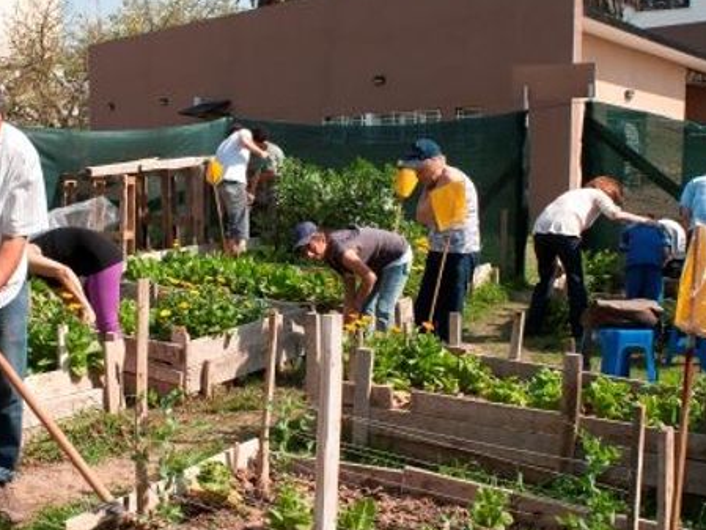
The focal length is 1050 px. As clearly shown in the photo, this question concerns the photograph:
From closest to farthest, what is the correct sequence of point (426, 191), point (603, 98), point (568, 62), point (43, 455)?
point (43, 455) < point (426, 191) < point (568, 62) < point (603, 98)

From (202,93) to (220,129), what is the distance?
27.5 feet

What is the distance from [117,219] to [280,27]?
9376mm

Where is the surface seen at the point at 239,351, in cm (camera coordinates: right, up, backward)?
(-75, -57, -687)

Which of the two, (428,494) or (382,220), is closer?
(428,494)

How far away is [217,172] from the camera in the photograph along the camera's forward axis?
36.7 feet

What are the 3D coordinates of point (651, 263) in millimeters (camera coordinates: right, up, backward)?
(2139, 11, -7595)

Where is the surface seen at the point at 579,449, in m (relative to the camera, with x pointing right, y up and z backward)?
(1.05, -0.85, -4.89)

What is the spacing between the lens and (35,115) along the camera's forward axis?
1213 inches

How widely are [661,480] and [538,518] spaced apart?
3.33 ft

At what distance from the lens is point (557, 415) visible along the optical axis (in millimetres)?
4894

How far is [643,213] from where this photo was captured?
10.8 metres

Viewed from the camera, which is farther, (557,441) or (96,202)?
(96,202)

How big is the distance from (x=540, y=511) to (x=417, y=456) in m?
1.03

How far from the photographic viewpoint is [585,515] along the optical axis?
168 inches

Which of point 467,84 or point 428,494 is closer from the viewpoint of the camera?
point 428,494

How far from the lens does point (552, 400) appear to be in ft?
17.0

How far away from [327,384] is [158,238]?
9158 millimetres

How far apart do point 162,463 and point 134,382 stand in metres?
2.10

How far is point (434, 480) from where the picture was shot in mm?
4745

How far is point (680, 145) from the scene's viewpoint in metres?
10.9

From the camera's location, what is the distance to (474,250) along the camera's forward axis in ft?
24.4

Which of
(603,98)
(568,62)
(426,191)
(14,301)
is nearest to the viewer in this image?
(14,301)
